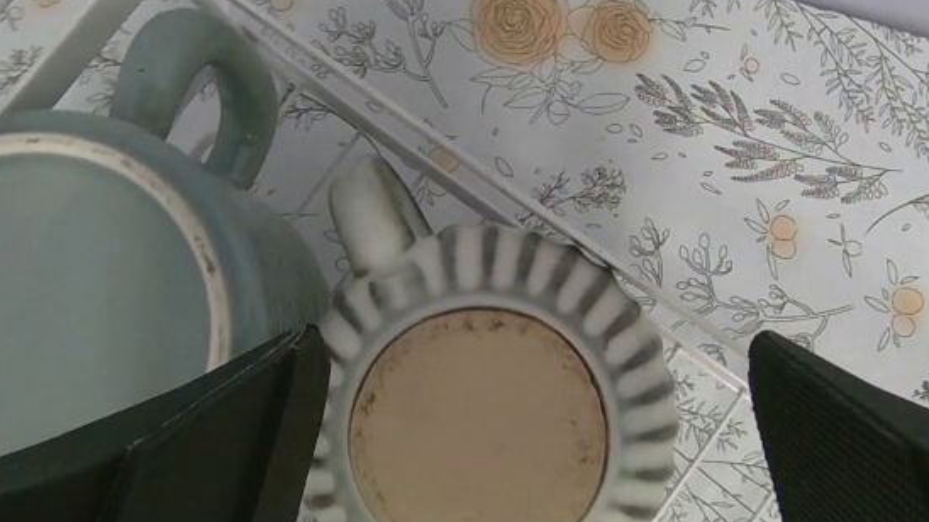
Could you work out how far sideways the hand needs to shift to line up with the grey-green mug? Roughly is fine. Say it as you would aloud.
Left: four inches.
